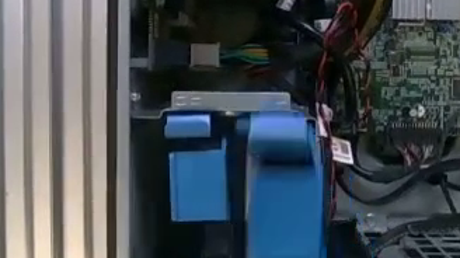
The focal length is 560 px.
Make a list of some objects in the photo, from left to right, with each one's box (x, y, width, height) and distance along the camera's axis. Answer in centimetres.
1. red wire: [316, 1, 42, 216]; 28.0 cm
2. black cable: [337, 171, 82, 37]; 34.2 cm

